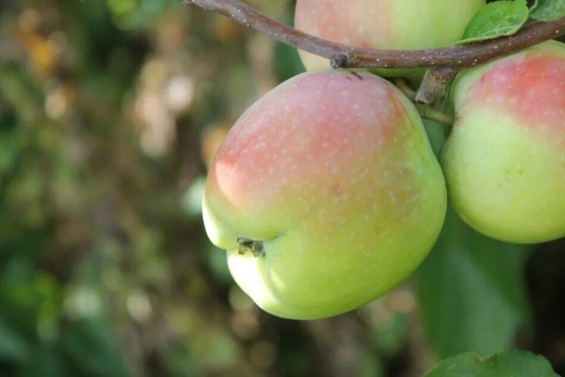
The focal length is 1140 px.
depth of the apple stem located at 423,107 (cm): 32.6
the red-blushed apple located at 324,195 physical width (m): 0.067
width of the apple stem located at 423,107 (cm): 0.3
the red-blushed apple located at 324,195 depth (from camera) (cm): 29.3
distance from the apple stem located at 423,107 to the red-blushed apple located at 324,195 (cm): 5.0
